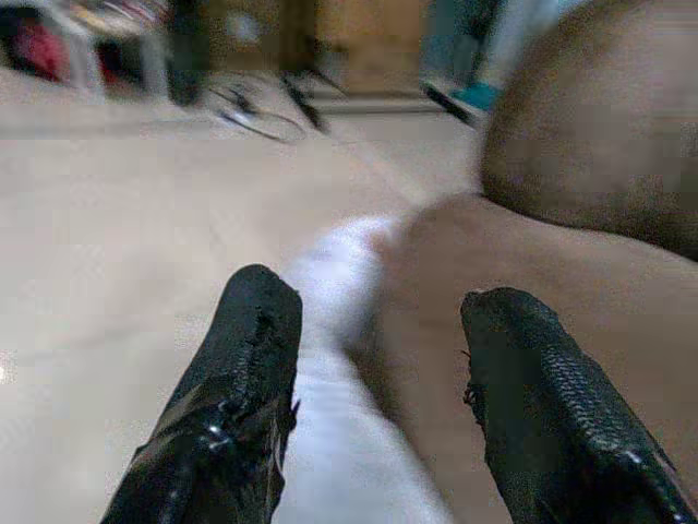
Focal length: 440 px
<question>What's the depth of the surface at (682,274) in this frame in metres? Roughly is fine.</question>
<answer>0.55 m</answer>
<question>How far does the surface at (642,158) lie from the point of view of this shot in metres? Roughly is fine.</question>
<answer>0.56 m</answer>
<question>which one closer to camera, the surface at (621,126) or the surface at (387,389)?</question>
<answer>the surface at (387,389)</answer>
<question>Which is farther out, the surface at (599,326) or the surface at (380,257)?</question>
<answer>the surface at (380,257)</answer>
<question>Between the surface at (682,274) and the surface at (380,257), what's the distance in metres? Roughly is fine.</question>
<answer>0.37 m</answer>
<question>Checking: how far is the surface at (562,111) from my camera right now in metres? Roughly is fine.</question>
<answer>0.54 m</answer>
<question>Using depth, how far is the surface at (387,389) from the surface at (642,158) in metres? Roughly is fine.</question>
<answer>0.44 m</answer>
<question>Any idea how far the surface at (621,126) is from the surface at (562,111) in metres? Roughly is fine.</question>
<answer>0.08 m</answer>
